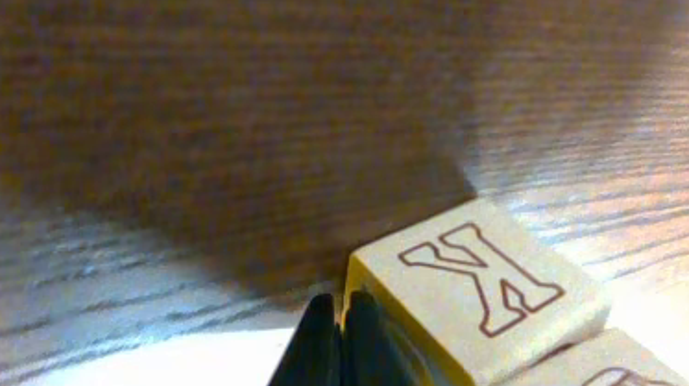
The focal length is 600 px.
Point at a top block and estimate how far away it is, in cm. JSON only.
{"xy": [486, 301], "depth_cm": 9.4}
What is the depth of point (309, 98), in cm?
7.9
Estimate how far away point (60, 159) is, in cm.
6.3
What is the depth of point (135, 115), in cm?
6.6
